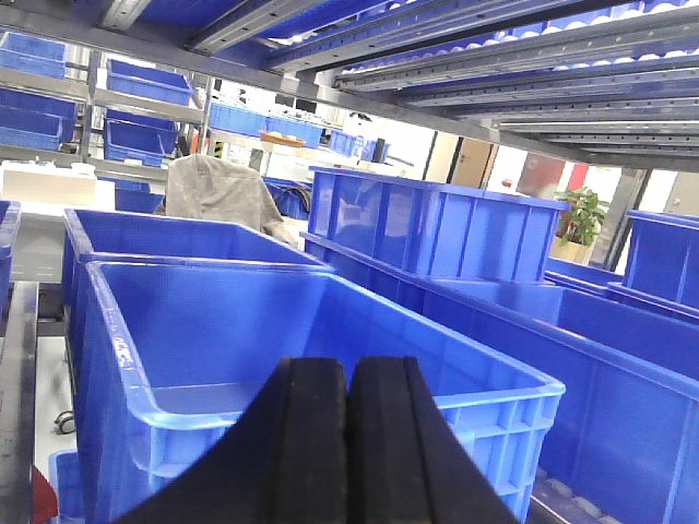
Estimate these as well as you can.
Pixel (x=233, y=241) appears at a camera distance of 106.0 centimetres.
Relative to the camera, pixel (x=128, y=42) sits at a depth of 88.6 centimetres.
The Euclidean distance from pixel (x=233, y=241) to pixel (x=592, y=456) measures 71.7 centimetres.
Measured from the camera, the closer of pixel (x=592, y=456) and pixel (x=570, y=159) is pixel (x=592, y=456).
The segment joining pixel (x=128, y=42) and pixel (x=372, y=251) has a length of 54.0 centimetres.
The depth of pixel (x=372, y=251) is 97.2 centimetres.
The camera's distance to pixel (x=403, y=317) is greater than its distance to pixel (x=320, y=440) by 47.9 centimetres.
